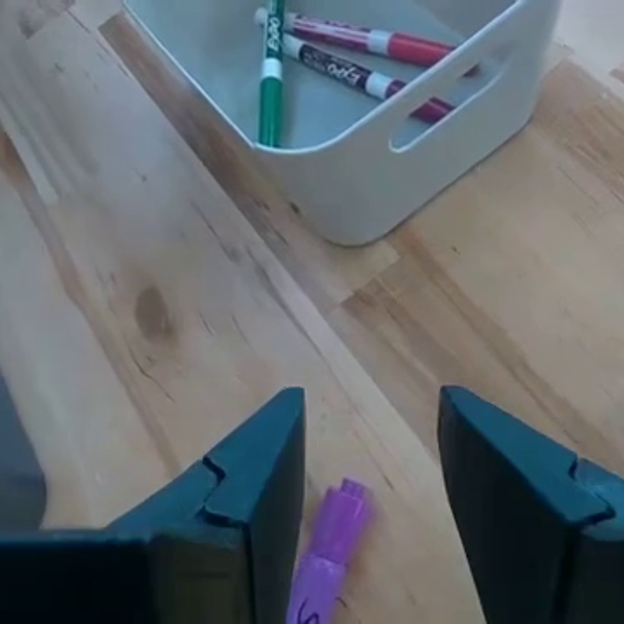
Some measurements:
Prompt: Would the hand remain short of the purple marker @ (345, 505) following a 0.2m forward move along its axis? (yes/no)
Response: No

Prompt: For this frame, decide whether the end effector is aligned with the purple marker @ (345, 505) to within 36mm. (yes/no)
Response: No

